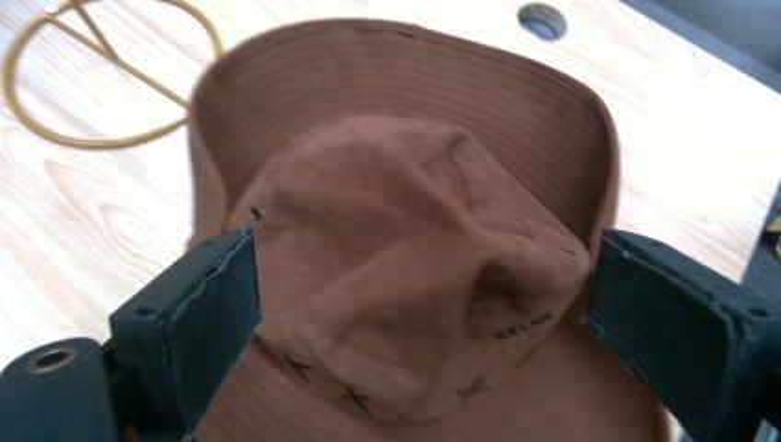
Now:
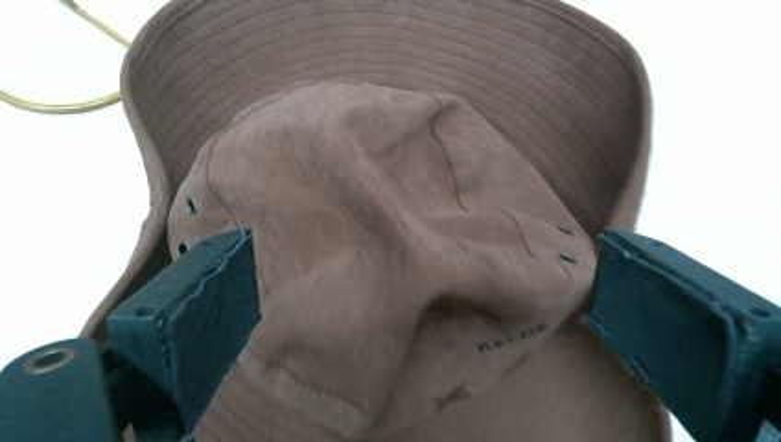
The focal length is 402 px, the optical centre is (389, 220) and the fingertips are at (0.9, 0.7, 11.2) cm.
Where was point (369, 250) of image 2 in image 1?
[425, 235]
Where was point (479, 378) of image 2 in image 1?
[497, 367]
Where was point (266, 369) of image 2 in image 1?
[332, 345]
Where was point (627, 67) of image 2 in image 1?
[593, 109]
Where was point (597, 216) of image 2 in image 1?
[580, 229]
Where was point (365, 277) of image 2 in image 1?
[422, 257]
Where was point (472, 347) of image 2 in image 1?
[493, 335]
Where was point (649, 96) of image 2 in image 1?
[614, 131]
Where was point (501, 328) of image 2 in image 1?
[522, 311]
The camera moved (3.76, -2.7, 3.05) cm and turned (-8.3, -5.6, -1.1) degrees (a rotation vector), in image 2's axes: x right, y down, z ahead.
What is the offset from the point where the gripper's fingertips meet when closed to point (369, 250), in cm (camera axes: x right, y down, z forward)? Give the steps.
Match in image 1: (425, 235)
Lens distortion: small
With the camera's turn undone = (425, 235) rotated by (8.3, 5.6, 1.1) degrees = (466, 177)
Parallax in x = 466 - 369 = 97 px
Pixels from centre = 466 - 389 = 77 px
Depth = (focal length * move right - pixels from centre * move ahead) / parallax = (402 * 3.76 - 77 * 3.05) / 97 = (1511.52 - 234.85) / 97 = 1276.67 / 97 = 13.2 cm
Right of the camera = (x - centre x) * depth / focal length = (369 - 389) * 13.2 / 402 = -0.7 cm
Down from the camera = (y - centre y) * depth / focal length = (250 - 220) * 13.2 / 402 = 1.0 cm
Offset = (right, down, depth) - fingertips = (-0.7, 1.0, 13.2) - (0.9, 0.7, 11.2) = (-1.6, 0.3, 2.0) cm
Between the fingers? no
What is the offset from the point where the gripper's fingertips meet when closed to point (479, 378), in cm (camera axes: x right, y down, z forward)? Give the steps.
Match in image 1: (497, 367)
Lens distortion: small
With the camera's turn undone = (497, 367) rotated by (8.3, 5.6, 1.1) degrees = (533, 310)
Parallax in y = 310 - 378 = -68 px
Pixels from centre = 310 - 220 = 90 px
Depth = (focal length * move down - pixels from centre * move ahead) / parallax = (402 * (-2.7) - 90 * 3.05) / (-68) = (-1085.4 - 274.5) / (-68) = -1359.9 / (-68) = 20.0 cm
Right of the camera = (x - centre x) * depth / focal length = (479 - 389) * 20.0 / 402 = 4.5 cm
Down from the camera = (y - centre y) * depth / focal length = (378 - 220) * 20.0 / 402 = 7.9 cm
Offset = (right, down, depth) - fingertips = (4.5, 7.9, 20.0) - (0.9, 0.7, 11.2) = (3.6, 7.2, 8.8) cm
Between the fingers? no
